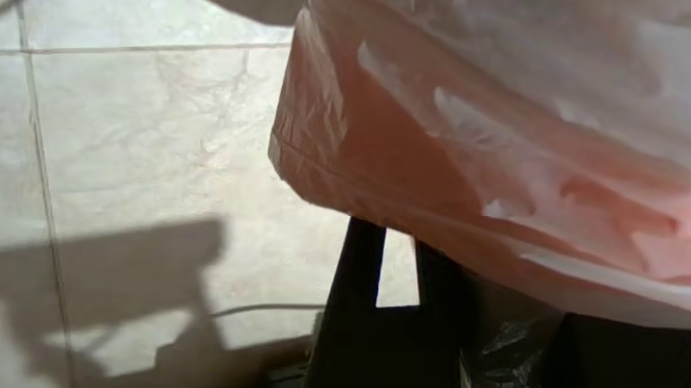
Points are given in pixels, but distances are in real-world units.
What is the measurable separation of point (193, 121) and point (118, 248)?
11.2 centimetres

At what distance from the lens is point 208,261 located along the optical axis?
19.96 inches

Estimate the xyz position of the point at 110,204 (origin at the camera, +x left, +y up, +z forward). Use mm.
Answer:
(149, -5, 446)

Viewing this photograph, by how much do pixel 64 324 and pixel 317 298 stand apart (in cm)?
19.0

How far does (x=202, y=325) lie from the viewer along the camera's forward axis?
1.813ft

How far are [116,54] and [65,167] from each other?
82mm

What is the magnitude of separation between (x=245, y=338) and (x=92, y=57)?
290 mm

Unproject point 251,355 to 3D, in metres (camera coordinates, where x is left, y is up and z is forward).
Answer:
(0.079, -0.137, 0.600)

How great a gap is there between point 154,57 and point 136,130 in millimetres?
51

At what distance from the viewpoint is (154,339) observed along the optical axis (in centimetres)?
54.4

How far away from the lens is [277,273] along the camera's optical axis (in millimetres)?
540

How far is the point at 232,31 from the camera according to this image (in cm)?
38.9

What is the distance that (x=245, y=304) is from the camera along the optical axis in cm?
55.3

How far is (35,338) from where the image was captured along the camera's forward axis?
504mm

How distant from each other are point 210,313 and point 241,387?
0.113 m

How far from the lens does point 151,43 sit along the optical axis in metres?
0.380

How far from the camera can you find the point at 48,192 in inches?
16.75

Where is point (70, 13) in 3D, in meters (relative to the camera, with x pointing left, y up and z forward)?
(0.143, 0.095, 0.356)
